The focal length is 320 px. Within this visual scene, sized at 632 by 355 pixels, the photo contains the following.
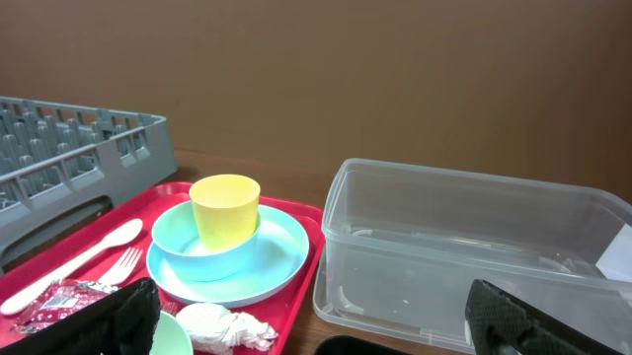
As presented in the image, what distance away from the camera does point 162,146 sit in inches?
22.50

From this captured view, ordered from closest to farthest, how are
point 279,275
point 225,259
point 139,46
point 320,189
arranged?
point 225,259 → point 279,275 → point 320,189 → point 139,46

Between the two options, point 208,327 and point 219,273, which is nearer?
point 208,327

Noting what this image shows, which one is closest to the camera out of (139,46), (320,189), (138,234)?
(138,234)

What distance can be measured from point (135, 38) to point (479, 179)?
671 millimetres

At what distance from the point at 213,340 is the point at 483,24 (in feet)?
1.78

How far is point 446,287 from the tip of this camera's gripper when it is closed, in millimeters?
223

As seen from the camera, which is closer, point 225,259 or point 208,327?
point 208,327

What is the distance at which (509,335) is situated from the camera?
0.249 feet

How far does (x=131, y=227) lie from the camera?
0.42 m

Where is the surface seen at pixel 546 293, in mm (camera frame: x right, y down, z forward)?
(184, 92, 249)

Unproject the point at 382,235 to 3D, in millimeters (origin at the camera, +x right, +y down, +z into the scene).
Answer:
(97, 82, 446)

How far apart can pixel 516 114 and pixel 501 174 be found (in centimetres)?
10.8

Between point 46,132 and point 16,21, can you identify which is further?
point 16,21

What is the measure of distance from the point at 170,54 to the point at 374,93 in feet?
1.34

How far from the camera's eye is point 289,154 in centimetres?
65.8

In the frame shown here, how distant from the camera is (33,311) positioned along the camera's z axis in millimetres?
290

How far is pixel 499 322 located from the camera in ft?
0.26

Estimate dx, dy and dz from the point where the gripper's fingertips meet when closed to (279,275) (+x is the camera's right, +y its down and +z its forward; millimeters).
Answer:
(-37, 76, 263)

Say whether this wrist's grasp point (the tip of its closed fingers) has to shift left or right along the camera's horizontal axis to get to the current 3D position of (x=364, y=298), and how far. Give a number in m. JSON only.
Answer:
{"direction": "right", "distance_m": 0.050}

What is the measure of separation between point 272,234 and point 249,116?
11.88 inches

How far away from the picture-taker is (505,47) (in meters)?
0.49

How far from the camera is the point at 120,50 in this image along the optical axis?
2.150 feet

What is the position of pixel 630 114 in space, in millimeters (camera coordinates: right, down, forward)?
(482, -93, 483)

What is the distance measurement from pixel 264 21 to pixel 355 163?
1.068ft

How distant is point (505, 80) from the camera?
1.656 feet

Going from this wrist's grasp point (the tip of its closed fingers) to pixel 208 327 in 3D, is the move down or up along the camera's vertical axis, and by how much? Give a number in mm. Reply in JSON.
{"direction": "down", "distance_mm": 91}
